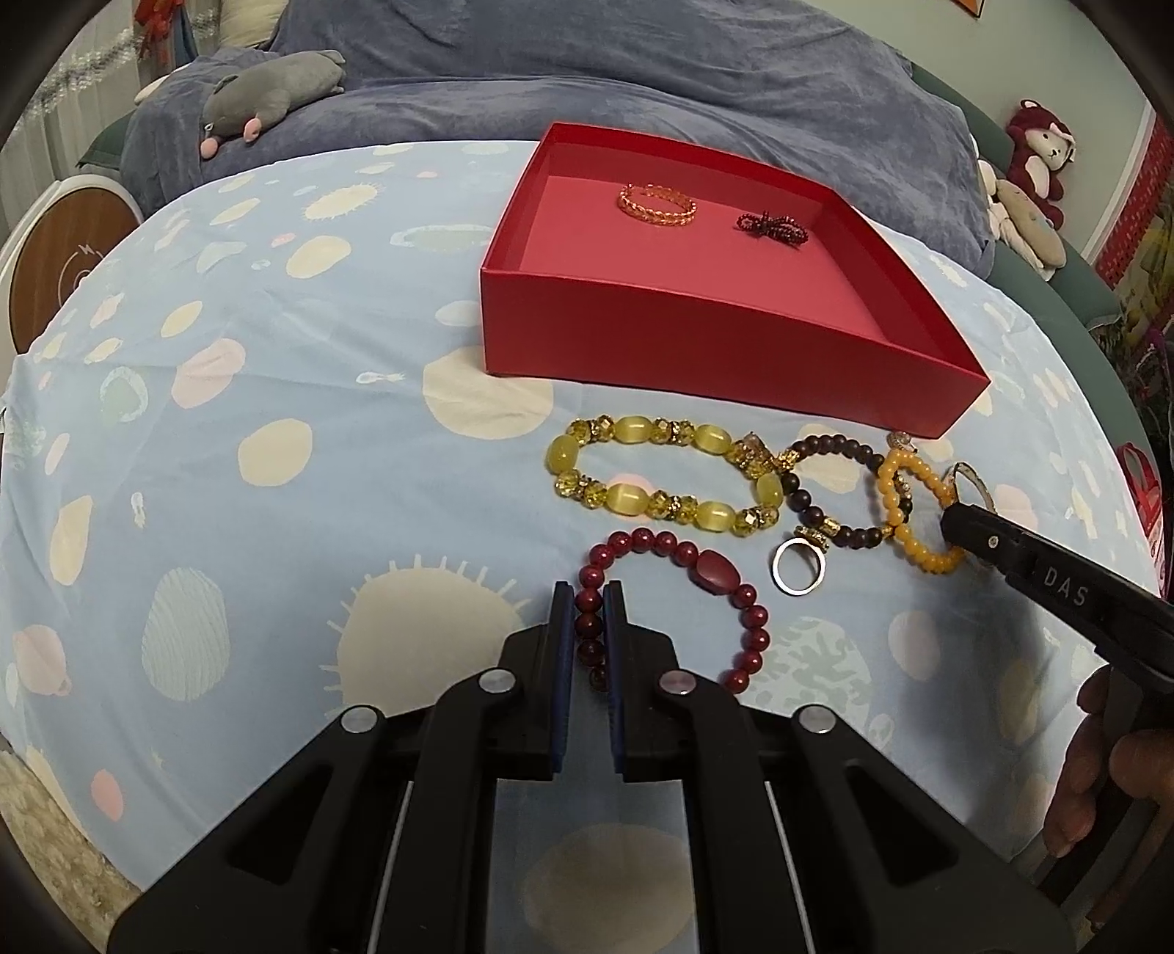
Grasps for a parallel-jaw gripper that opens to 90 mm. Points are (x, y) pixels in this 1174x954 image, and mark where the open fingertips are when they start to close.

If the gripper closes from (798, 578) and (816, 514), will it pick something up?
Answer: Yes

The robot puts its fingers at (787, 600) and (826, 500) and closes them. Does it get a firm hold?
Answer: Yes

